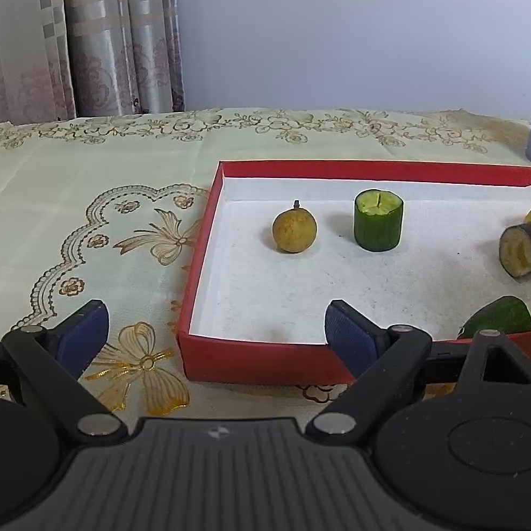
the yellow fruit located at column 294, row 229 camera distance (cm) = 25.8
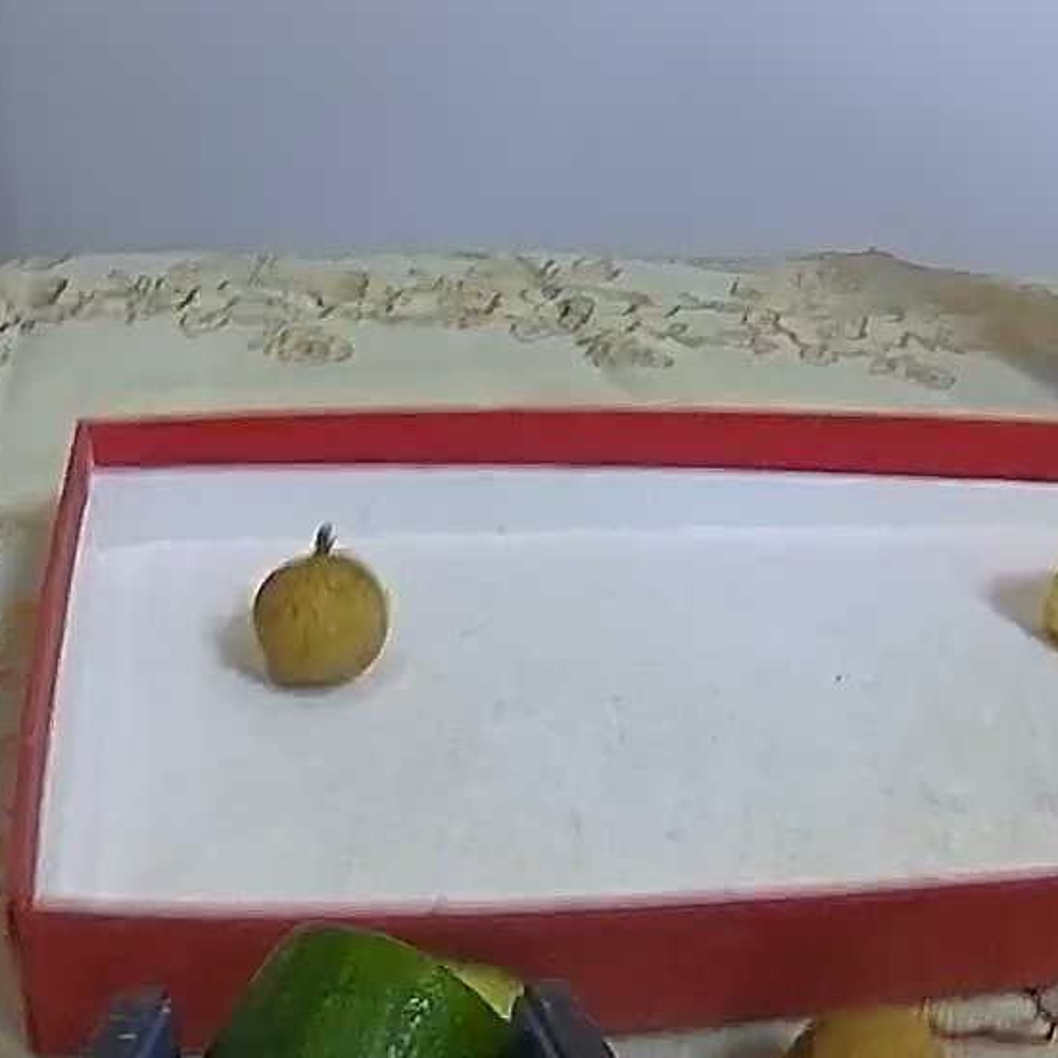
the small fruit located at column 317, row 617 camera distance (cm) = 30.7
